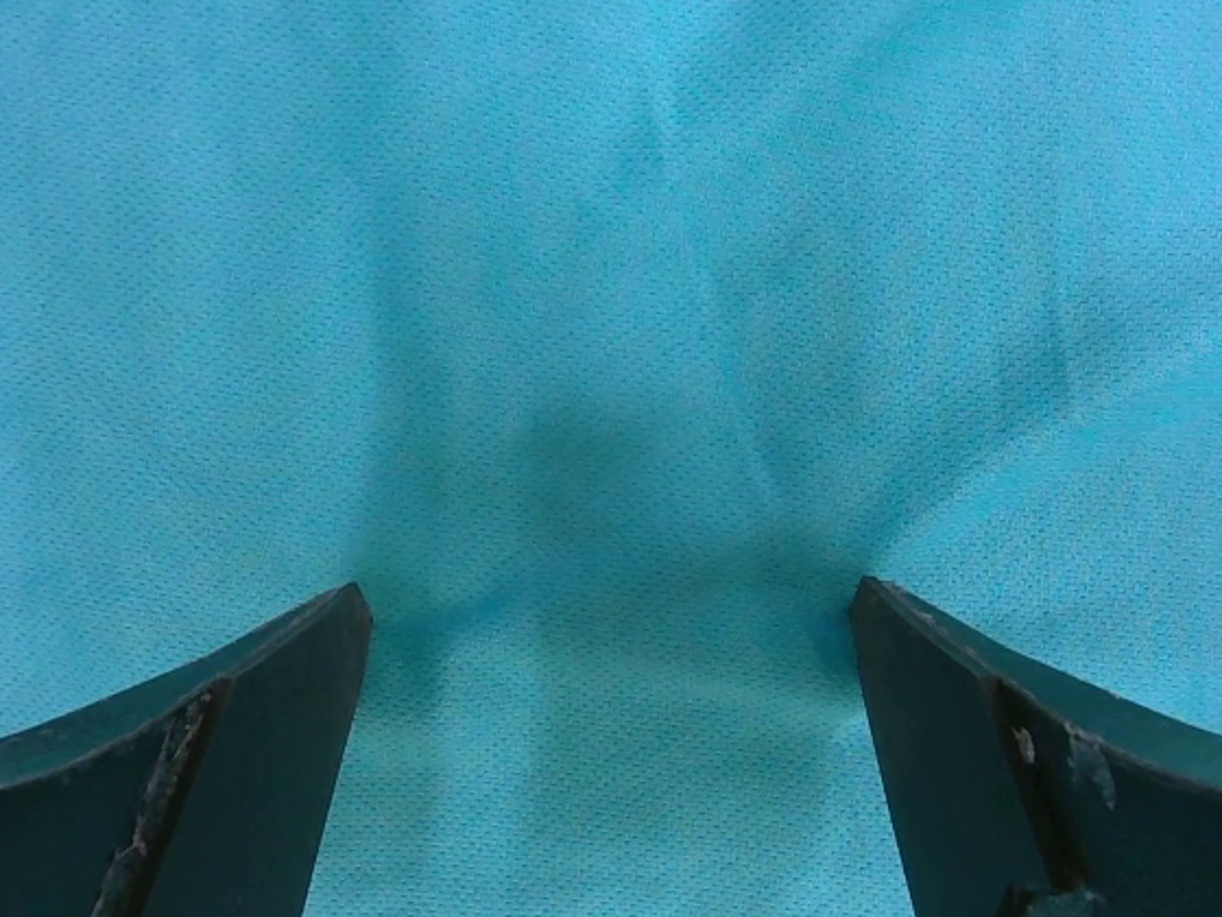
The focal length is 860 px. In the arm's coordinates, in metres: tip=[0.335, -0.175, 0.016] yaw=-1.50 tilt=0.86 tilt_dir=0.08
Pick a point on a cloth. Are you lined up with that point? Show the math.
Cloth: pixel (601, 317)
Where the gripper would land if it went straight down: (607, 604)
Gap right in the picture: about 0.000 m
Gap up in the picture: about 0.050 m
Picture right, in the arm's axes = (cos(yaw), sin(yaw)) = (cos(-1.50), sin(-1.50)) = (0.071, -0.997)
Picture up, in the arm's axes = (-sin(yaw), cos(yaw)) = (0.997, 0.071)
Move = gap right * picture right + gap up * picture up = 0.000 * (0.071, -0.997) + 0.050 * (0.997, 0.071) = (0.050, 0.004) m
Target = tip + move = (0.335, -0.175) + (0.050, 0.004) = (0.385, -0.171) m
Distance to move = sqrt(0.050^2 + 0.004^2) = 0.050 m
Lined up (within 0.02 m)? 0.050 >= 0.02, so no
